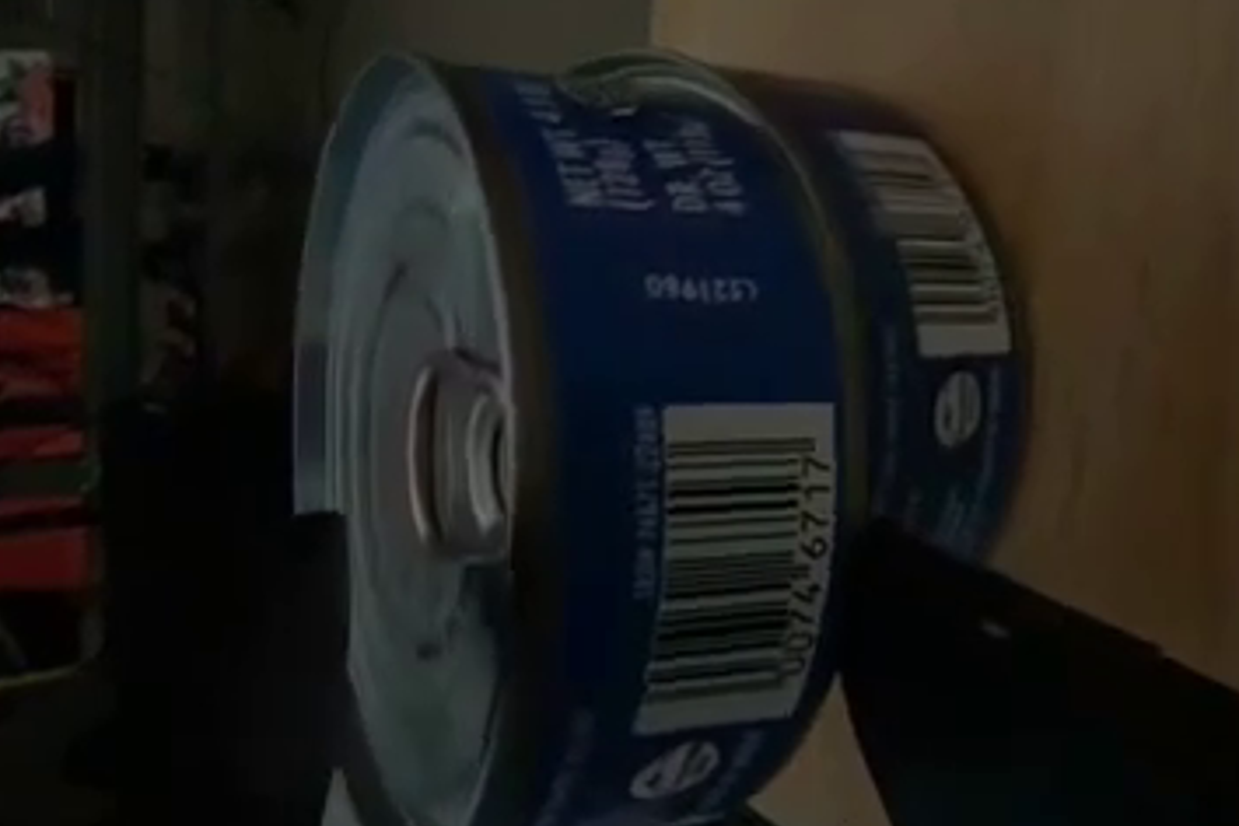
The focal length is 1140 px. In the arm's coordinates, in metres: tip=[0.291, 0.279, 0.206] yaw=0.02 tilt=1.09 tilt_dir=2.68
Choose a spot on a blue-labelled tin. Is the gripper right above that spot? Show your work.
Blue-labelled tin: at (589, 446)
Going straight down, the gripper lands at: (619, 567)
Error right in the image: about 0.008 m, after correcting for the viewing angle (in raw pixels, the point is left of the landing spot)
Error up in the image: about 0.012 m
Image right, in the arm's axes = (cos(yaw), sin(yaw)) = (cos(0.02), sin(0.02)) = (1.000, 0.020)
Image up, in the arm's axes = (-sin(yaw), cos(yaw)) = (-0.020, 1.000)
Move = error right * image right + error up * image up = 0.008 * (1.000, 0.020) + 0.012 * (-0.020, 1.000) = (0.008, 0.012) m
Target = tip + move = (0.291, 0.279) + (0.008, 0.012) = (0.299, 0.291) m
Length of the move = sqrt(0.008^2 + 0.012^2) = 0.014 m
Lined up (within 0.02 m)? 0.014 < 0.02, so yes
